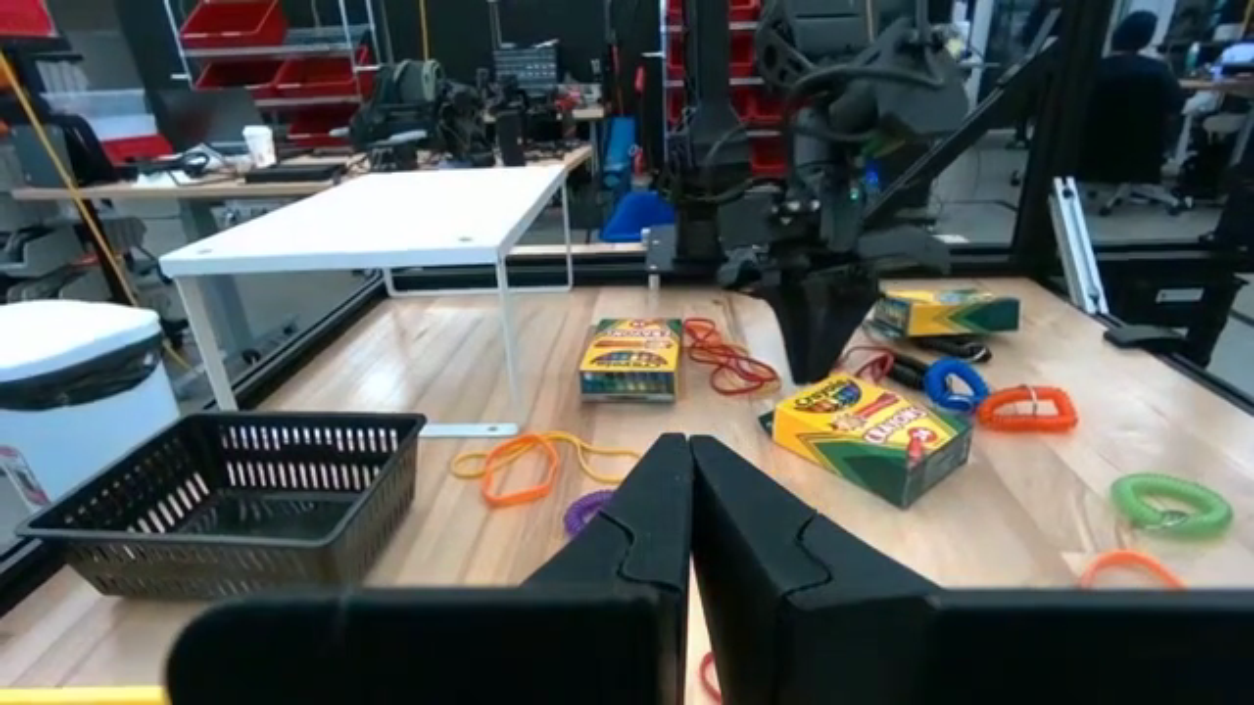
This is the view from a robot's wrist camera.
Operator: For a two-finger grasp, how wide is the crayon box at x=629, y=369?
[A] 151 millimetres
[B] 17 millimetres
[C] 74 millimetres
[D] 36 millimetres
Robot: C
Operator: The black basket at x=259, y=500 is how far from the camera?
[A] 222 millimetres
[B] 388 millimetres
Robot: B
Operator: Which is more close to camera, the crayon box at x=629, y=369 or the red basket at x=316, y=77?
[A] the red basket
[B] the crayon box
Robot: B
